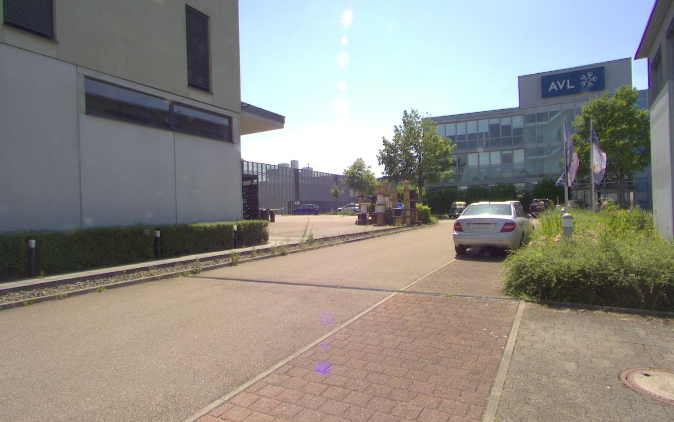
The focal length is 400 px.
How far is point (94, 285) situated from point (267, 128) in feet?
36.7

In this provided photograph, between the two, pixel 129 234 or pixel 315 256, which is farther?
pixel 315 256

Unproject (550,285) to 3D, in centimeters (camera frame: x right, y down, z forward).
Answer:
(303, 101, 573)

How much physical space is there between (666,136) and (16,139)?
24.0 m

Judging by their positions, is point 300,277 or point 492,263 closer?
point 300,277

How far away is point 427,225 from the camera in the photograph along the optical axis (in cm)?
2773

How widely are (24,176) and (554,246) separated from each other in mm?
10941

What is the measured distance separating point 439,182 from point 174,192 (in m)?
39.4

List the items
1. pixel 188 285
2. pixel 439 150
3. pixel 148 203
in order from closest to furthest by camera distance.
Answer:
pixel 188 285 < pixel 148 203 < pixel 439 150

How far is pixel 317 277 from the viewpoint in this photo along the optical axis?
848 centimetres

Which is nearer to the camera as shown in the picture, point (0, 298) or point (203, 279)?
point (0, 298)

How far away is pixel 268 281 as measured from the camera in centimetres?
822

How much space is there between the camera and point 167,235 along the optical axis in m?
10.8

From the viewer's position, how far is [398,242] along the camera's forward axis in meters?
16.5

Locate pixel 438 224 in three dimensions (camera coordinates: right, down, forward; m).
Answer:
(7.24, 0.95, 28.84)

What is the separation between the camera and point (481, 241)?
10.4 meters

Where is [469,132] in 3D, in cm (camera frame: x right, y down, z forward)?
(1538, -877, 4673)

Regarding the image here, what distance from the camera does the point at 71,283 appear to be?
7609 mm

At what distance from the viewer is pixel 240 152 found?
49.7 ft

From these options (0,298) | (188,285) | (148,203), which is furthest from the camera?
(148,203)

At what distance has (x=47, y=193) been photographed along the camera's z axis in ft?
30.6

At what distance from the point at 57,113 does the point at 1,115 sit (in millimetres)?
1182

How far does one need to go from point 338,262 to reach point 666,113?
17.3 m
